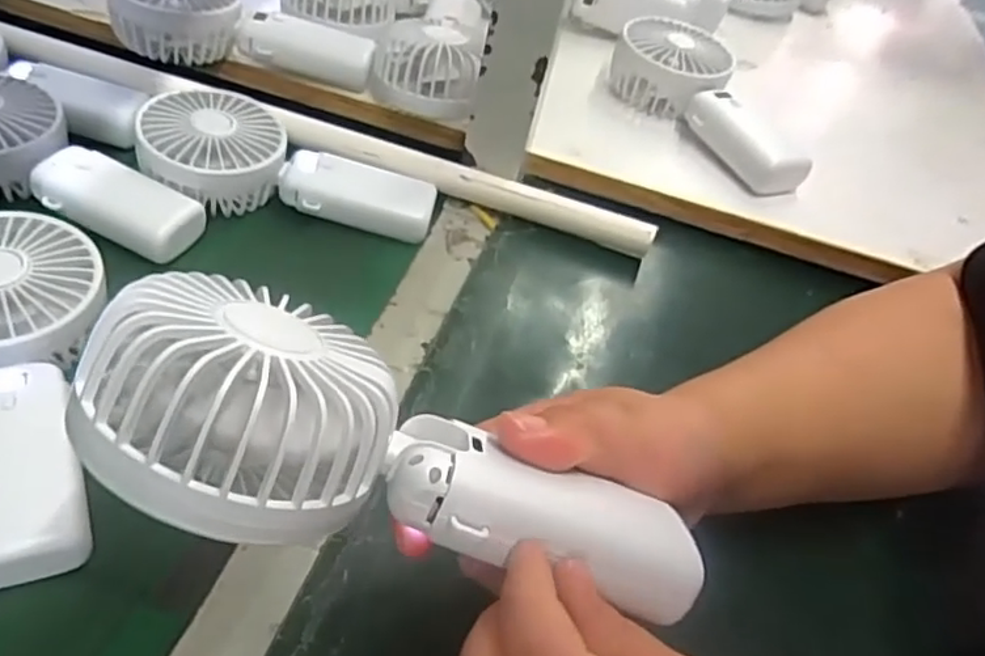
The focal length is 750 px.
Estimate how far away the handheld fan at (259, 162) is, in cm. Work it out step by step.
Opposite edges: (141, 107), (421, 241)
Actual size ≈ 19.6 cm
Size in the image = sqrt((421 - 141)^2 + (241 - 107)^2) = 310 px
Distance = focal length * actual size / size in the image = 750 * 19.6 / 310 = 47.4 cm
